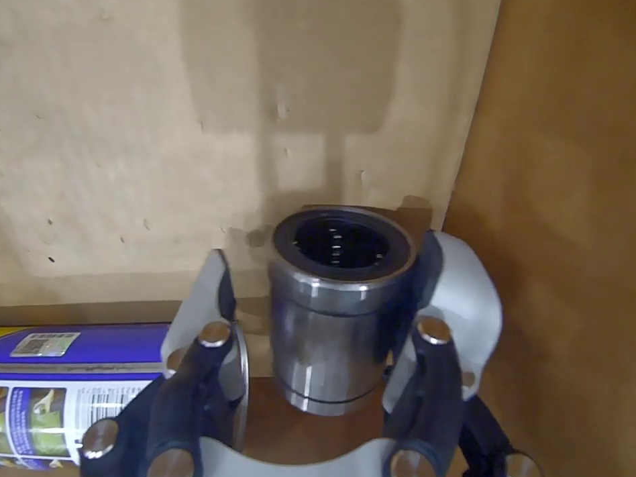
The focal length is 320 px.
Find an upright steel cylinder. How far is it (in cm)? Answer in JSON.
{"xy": [330, 327], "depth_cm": 10.0}
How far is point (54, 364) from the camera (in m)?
0.130
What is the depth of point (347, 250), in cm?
12.4
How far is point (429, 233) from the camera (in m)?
0.108
